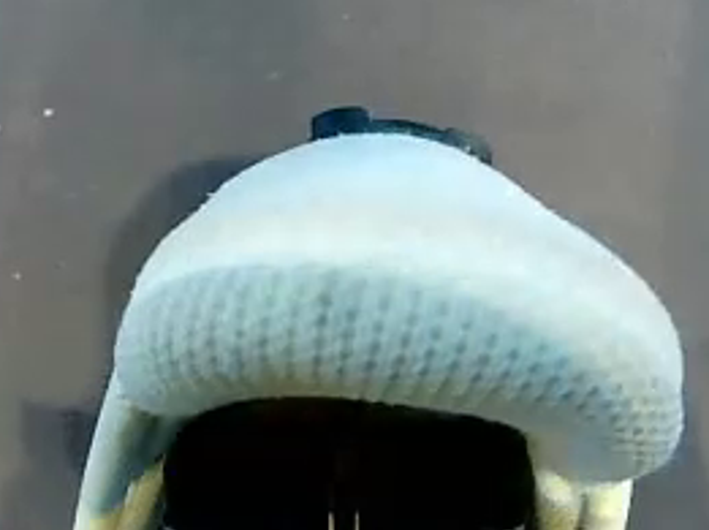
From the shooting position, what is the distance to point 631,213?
0.15 m

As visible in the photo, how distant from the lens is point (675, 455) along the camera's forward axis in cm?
15.3

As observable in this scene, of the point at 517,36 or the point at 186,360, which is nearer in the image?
the point at 186,360

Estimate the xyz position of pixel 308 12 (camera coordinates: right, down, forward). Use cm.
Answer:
(-1.3, -7.1, 15.1)

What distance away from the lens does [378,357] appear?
0.05 m

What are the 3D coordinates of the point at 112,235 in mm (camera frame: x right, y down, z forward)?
(-65, -6, 145)

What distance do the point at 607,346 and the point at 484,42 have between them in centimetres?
12.3

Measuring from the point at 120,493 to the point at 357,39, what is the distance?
0.13 meters

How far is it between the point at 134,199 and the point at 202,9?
58mm

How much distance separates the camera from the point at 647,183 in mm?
156

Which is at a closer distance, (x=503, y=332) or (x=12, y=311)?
(x=503, y=332)

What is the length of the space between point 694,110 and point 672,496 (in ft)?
0.41

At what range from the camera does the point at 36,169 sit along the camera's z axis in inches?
5.68

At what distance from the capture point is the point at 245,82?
0.490 feet

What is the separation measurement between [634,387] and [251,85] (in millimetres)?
126

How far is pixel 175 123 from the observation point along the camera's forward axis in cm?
14.8

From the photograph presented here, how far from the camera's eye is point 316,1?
0.497 ft

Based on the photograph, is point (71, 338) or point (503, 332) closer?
point (503, 332)

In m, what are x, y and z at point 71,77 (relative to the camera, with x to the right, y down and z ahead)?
(-0.082, -0.051, 0.146)

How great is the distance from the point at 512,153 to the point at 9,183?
0.14 m

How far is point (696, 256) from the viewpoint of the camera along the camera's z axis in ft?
0.51
